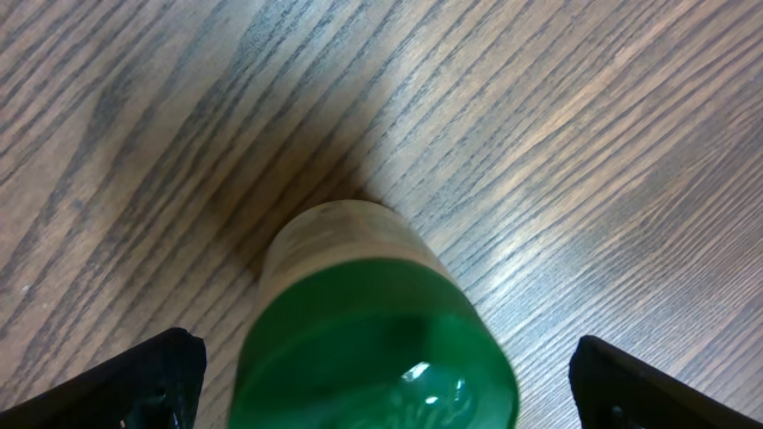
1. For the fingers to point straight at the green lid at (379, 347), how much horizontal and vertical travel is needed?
Right 0.0cm, up 1.5cm.
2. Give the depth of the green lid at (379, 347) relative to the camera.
Around 7.7cm.
